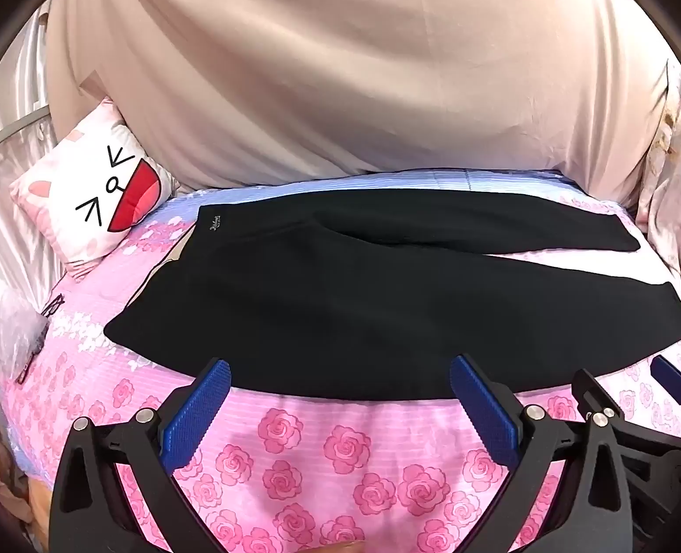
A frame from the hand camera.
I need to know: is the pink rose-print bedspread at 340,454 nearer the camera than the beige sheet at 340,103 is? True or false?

true

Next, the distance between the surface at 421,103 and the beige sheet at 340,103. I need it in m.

Somewhere around 0.136 metres.

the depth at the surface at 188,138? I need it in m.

0.472 metres or so.

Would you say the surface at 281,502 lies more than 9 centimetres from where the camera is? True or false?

true

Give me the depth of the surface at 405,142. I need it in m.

0.453 metres from the camera.

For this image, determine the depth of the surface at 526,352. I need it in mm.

Depth: 212 millimetres.

